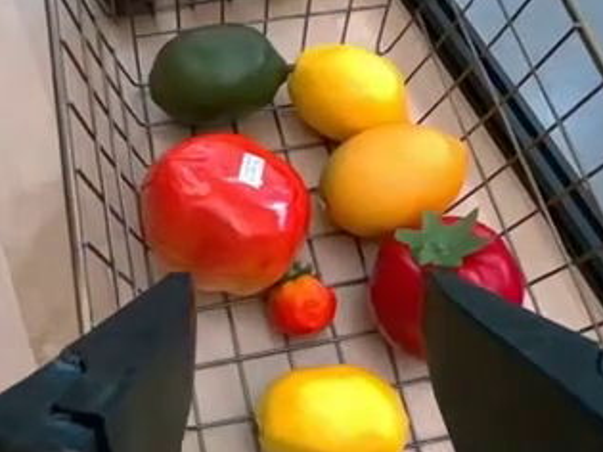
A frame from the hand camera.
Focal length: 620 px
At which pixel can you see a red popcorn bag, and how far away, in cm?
Red popcorn bag not visible.
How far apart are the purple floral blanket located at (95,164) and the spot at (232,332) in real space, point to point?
No purple floral blanket in this image.
Where in the image do you see an avocado, and how far from the camera (in cm)?
(217,71), 33.1 centimetres
